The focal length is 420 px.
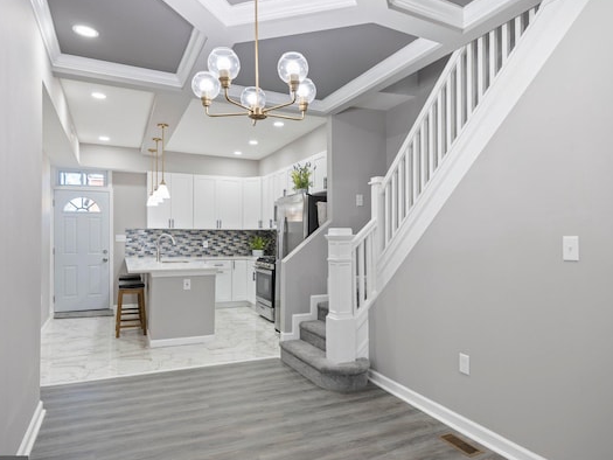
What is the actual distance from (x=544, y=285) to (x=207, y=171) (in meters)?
6.61

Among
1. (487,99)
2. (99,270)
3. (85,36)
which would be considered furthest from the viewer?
(99,270)

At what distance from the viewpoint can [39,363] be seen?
305 centimetres

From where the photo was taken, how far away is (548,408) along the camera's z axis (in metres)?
2.20

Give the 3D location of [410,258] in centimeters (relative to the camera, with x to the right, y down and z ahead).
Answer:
(83, 23, 331)

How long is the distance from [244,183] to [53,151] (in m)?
3.13

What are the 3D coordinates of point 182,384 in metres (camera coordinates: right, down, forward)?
(-1.07, 1.34, 3.67)

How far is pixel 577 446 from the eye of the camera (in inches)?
80.5

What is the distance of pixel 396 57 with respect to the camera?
11.5ft

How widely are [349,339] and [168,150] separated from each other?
5.29 metres

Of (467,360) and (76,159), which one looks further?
(76,159)

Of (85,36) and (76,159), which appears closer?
(85,36)

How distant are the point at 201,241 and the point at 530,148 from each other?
21.5 feet

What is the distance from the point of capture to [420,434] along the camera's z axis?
8.75 feet

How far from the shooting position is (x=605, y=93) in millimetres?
1988

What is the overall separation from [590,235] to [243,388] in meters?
2.80

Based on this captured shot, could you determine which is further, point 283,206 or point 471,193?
point 283,206

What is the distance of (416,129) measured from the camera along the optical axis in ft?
11.0

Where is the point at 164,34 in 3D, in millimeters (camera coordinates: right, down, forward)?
(-1054, -1450, 3169)

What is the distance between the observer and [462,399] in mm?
2756

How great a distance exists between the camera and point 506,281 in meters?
2.47

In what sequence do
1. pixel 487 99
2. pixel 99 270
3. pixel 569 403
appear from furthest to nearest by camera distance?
pixel 99 270, pixel 487 99, pixel 569 403

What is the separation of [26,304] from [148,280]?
8.90 ft
